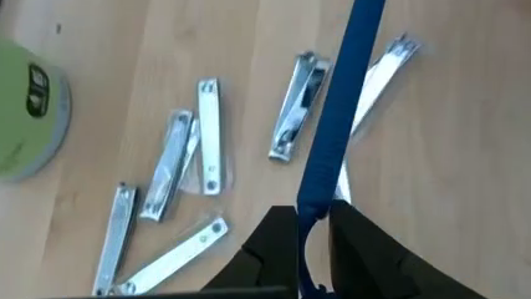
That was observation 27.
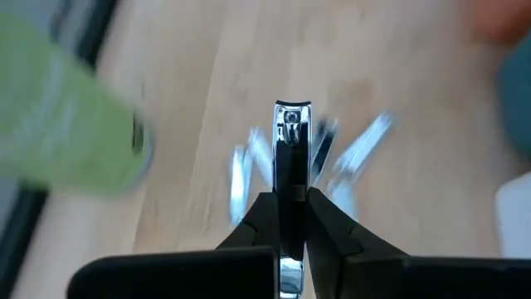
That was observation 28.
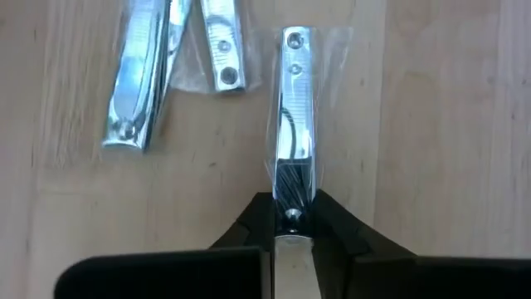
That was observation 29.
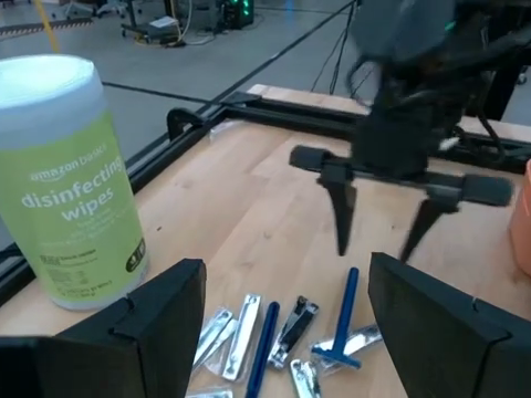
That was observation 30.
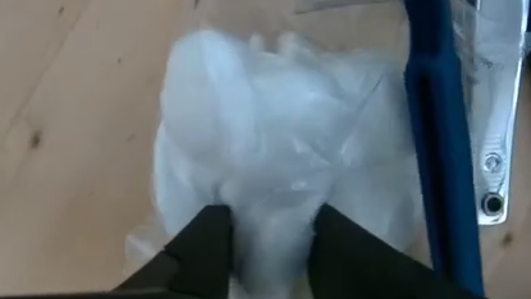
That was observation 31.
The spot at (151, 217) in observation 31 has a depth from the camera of eleven centimetres.
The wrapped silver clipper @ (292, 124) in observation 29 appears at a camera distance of nine centimetres.
